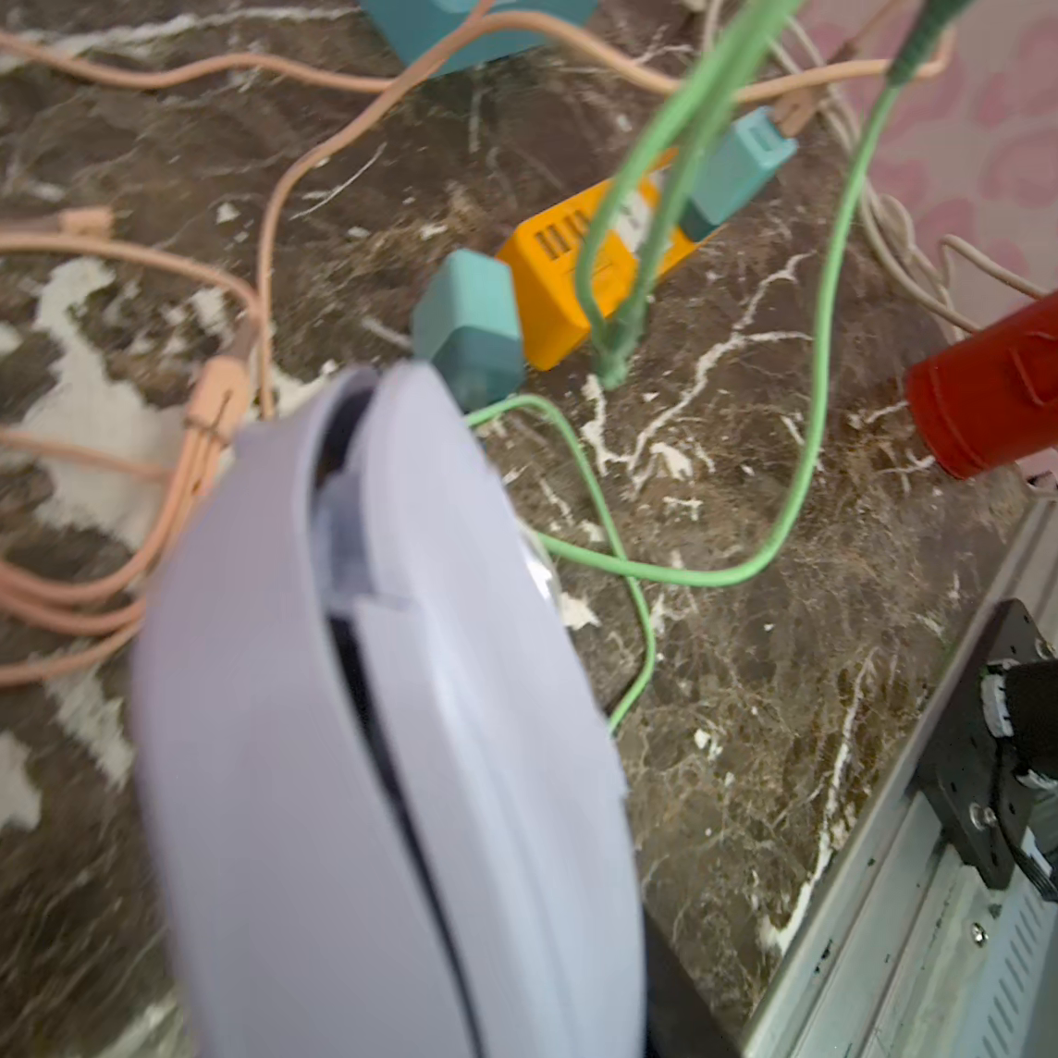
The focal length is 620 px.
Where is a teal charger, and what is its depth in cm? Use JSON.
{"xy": [464, 317], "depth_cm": 20.7}
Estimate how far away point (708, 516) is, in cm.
30.6
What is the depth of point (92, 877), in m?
0.15
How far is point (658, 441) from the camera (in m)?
0.30
